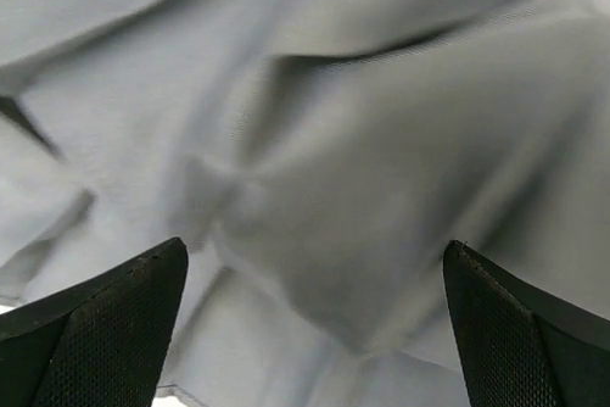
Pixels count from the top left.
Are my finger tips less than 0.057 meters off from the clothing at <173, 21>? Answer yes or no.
No.
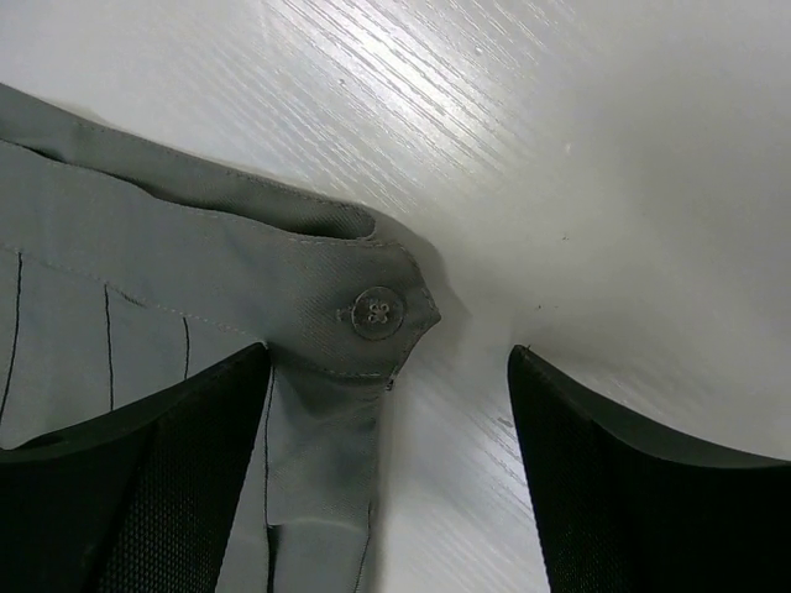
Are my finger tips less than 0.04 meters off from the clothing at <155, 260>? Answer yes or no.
No.
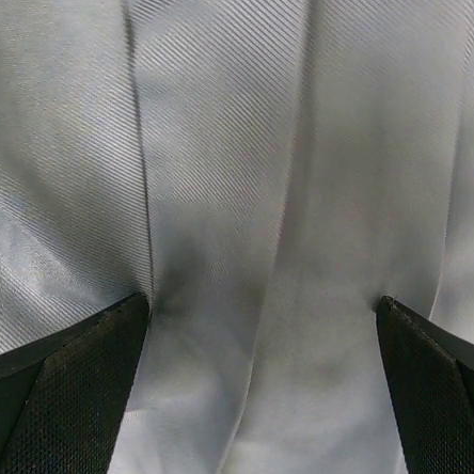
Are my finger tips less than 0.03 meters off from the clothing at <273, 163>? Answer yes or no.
No.
